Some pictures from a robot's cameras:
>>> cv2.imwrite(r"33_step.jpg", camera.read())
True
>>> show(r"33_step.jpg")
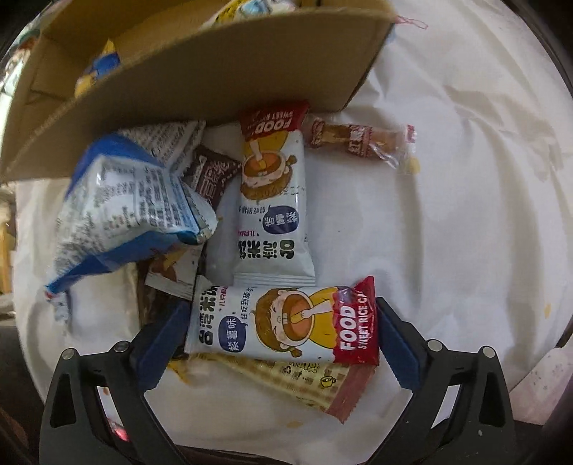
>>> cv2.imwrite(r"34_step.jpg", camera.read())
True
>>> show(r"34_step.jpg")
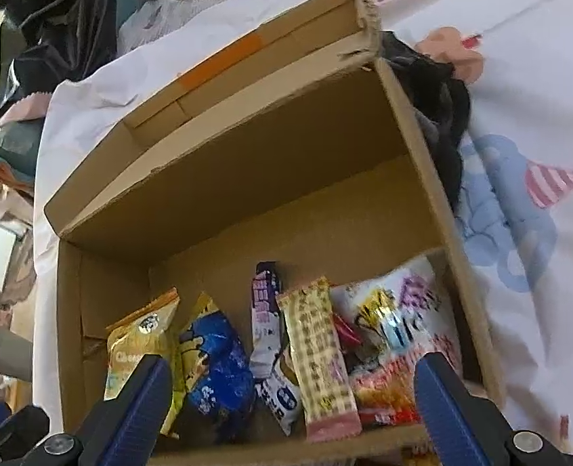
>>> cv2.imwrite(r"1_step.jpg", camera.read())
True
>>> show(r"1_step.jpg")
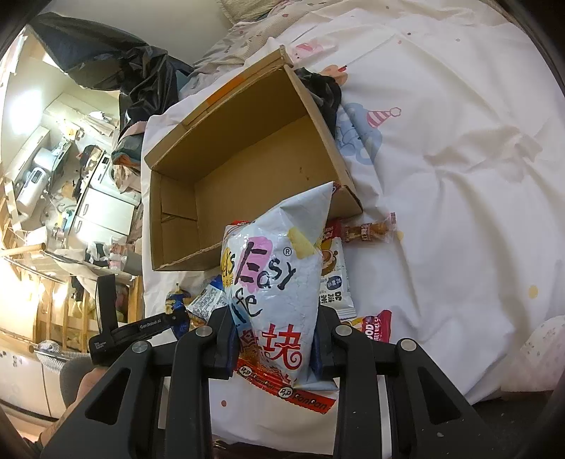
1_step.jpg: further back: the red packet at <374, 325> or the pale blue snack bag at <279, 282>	the red packet
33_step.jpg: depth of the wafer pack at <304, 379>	9.1 centimeters
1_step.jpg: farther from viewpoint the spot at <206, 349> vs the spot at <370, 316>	the spot at <370, 316>
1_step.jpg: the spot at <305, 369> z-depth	7.5 centimeters
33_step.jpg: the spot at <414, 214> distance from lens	10.2 centimeters
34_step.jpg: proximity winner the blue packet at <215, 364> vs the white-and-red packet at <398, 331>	the white-and-red packet
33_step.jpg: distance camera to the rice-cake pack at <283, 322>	9.1 centimeters
